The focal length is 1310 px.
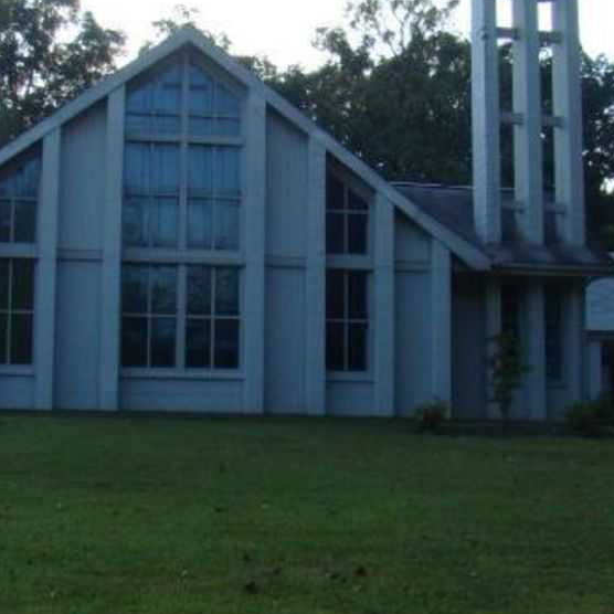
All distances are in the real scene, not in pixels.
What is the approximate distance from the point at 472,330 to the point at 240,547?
75.9 feet

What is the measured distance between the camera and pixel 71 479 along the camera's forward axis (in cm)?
1316

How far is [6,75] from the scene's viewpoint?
5012 centimetres

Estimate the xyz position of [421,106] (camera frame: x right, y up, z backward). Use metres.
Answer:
(4.30, 7.55, -49.40)

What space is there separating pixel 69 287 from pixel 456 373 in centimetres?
937

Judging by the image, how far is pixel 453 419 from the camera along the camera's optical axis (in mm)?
28449

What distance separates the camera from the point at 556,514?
36.6 ft

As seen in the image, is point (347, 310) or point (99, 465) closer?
point (99, 465)

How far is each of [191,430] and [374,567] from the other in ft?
44.1

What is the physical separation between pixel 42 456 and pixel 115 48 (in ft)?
123

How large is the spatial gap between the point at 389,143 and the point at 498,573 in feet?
136

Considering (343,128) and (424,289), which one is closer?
(424,289)

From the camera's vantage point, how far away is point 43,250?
2892 cm

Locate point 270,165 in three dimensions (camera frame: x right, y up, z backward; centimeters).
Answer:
(-85, 325, -3005)

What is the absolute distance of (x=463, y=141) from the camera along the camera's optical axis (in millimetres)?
50214

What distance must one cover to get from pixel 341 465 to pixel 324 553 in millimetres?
6699

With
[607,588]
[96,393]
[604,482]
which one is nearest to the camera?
[607,588]

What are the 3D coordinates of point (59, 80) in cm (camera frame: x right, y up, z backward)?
(-959, 878, -5069)

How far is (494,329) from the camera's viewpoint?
31181mm

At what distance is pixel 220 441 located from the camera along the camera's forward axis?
18986 millimetres

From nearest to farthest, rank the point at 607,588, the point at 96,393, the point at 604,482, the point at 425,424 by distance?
the point at 607,588, the point at 604,482, the point at 425,424, the point at 96,393

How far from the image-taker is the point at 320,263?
29.7 meters

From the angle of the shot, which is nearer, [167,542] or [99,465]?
[167,542]
